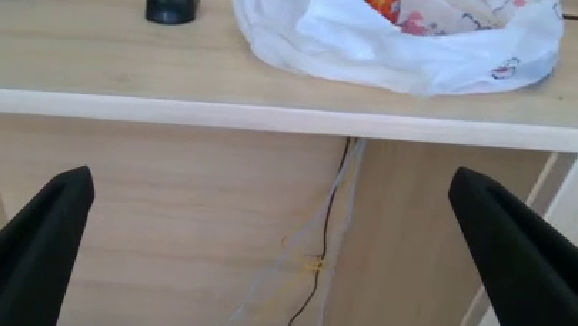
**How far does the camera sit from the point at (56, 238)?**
0.099 m.

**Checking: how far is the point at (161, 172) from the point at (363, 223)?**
0.404 m.

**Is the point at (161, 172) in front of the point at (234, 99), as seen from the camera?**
No.

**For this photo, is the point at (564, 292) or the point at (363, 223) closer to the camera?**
The point at (564, 292).

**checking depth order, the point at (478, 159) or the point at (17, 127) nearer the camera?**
The point at (478, 159).

